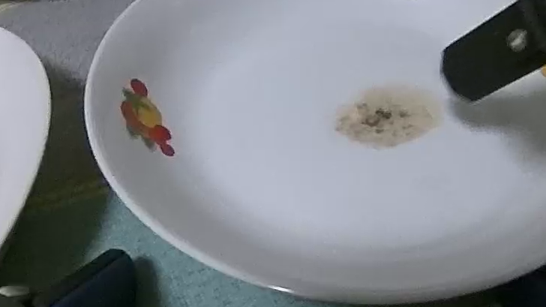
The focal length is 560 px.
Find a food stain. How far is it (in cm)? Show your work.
Position in the image: (385, 115)
Edges: (337, 117), (441, 117)
Span in the image = 441 − 337 = 104 px
Actual span ≈ 3.7 cm
Depth = focal length × actual span ÷ span in the image = 560 × 3.7 ÷ 104 = 19.9 cm
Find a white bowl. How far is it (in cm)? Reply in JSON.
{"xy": [232, 71], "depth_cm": 20.9}
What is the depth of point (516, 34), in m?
0.14
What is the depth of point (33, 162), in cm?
14.0
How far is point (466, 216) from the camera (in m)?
0.16
